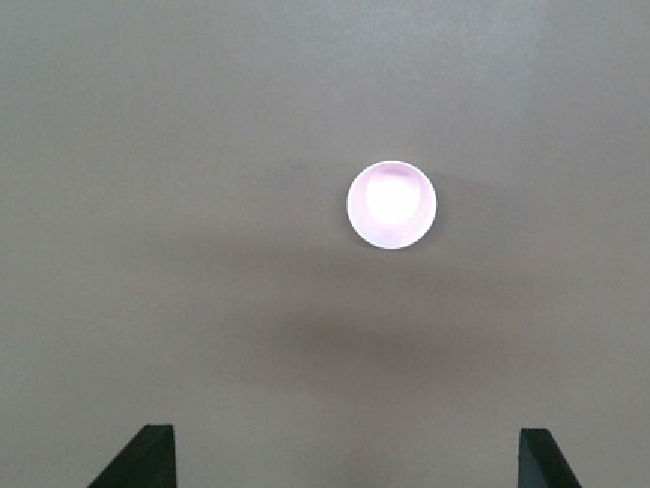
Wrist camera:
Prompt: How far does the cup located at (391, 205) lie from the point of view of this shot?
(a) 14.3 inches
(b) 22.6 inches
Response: b

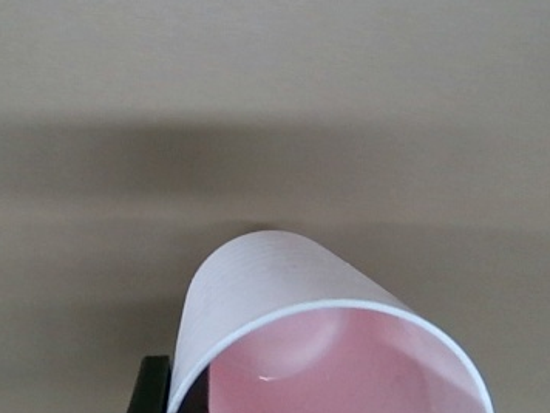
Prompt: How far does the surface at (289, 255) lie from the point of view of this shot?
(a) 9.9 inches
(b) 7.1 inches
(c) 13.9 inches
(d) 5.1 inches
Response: b

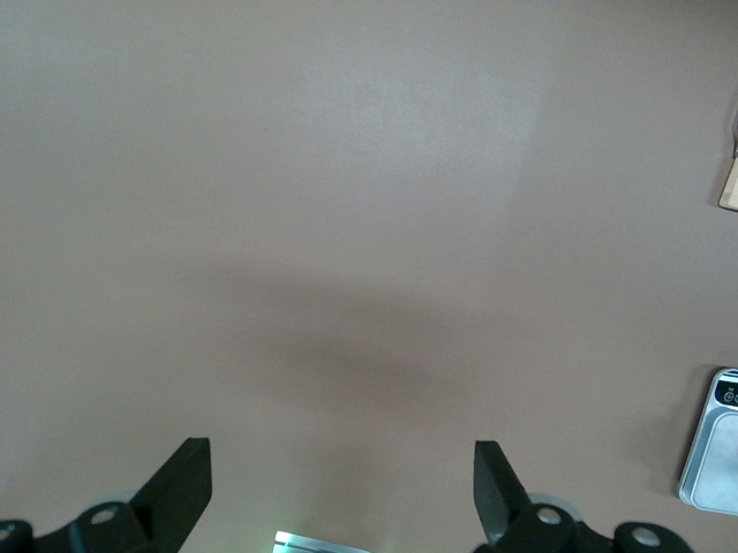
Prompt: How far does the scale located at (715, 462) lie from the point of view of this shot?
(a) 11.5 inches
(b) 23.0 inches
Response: b

